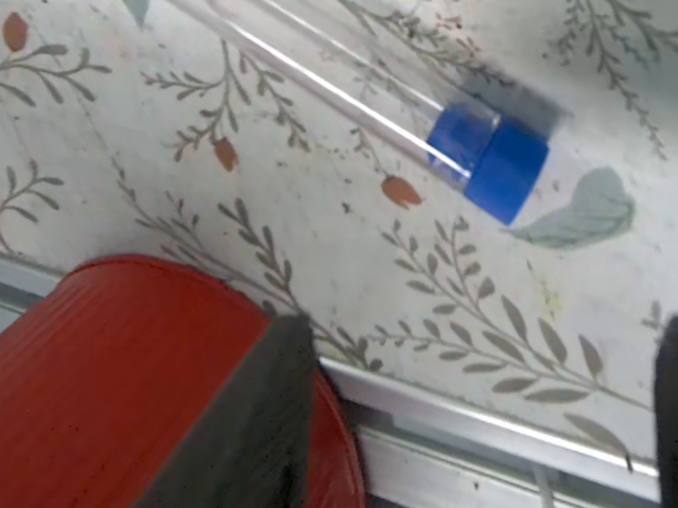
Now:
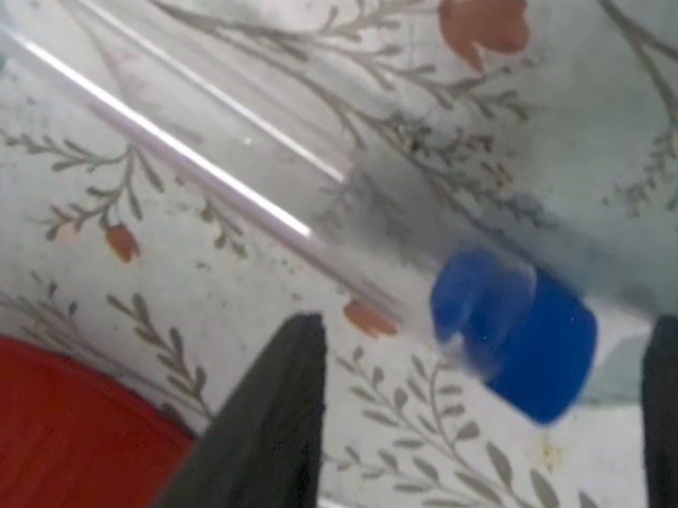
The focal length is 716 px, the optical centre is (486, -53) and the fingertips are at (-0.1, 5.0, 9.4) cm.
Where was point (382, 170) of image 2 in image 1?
[391, 56]
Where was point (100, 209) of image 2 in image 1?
[209, 127]
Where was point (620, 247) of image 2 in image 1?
[562, 93]
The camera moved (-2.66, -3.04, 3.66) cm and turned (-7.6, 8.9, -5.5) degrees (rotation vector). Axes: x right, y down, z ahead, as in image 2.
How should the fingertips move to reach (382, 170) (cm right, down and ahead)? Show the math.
Match in image 1: (391, 56)
Lens distortion: small
Corrected for the turn = (391, 56) rotated by (7.6, -8.9, 5.5) degrees = (270, -53)
Disparity in y = -53 - 170 = -223 px
Pixels from centre = -53 - (-53) = 0 px
Depth = (focal length × move down - pixels from centre × move ahead) / disparity = (716 × (-3.04) - 0 × 3.66) / (-223) = (-2176.64 - 0) / (-223) = -2176.64 / (-223) = 9.8 cm
Right of the camera = (x - centre x) × depth / focal length = (382 - 486) × 9.8 / 716 = -1.4 cm
Down from the camera = (y - centre y) × depth / focal length = (170 - (-53)) × 9.8 / 716 = 3.1 cm
From the fingertips = (right, down, depth) - fingertips = (-1.4, 3.1, 9.8) - (-0.1, 5.0, 9.4) = (-1.3, -1.9, 0.4) cm
Between the fingers? maybe
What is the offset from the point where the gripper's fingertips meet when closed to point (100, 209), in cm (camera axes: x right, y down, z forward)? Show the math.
Match in image 1: (209, 127)
Lens distortion: small
Corrected for the turn = (209, 127) rotated by (7.6, -8.9, 5.5) degrees = (67, 5)
Disparity in y = 5 - 209 = -204 px
Pixels from centre = 5 - (-53) = 58 px
Depth = (focal length × move down - pixels from centre × move ahead) / disparity = (716 × (-3.04) - 58 × 3.66) / (-204) = (-2176.64 - 212.28) / (-204) = -2388.92 / (-204) = 11.7 cm
Right of the camera ≈ -6.3 cm
Down from the camera ≈ 4.0 cm
From the fingertips = (right, down, depth) - fingertips = (-6.3, 4.0, 11.7) - (-0.1, 5.0, 9.4) = (-6.2, -1.0, 2.3) cm
Between the fingers? no
